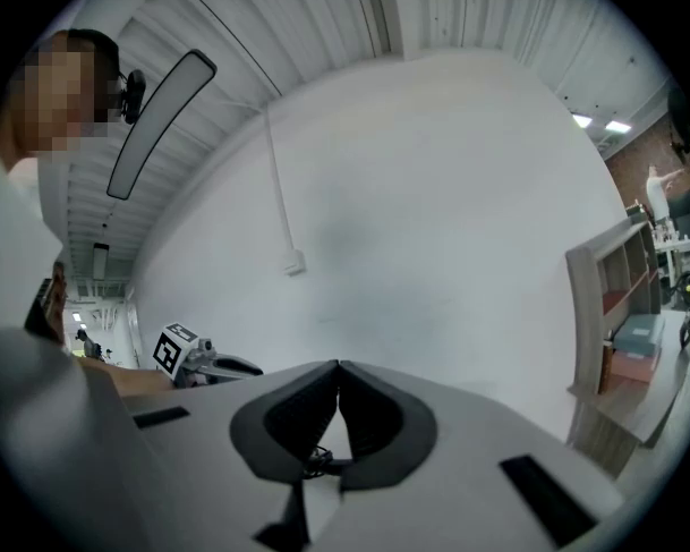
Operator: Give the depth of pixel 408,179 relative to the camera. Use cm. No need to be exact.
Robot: Roughly 60 cm.
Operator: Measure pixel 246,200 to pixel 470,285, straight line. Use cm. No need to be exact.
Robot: About 113 cm apart.
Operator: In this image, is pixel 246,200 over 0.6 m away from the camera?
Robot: Yes
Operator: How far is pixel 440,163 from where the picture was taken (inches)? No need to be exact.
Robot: Estimated at 22 in.
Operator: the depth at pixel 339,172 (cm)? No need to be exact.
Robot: I'd estimate 67 cm.
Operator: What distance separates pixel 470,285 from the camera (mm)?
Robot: I'd say 524 mm.
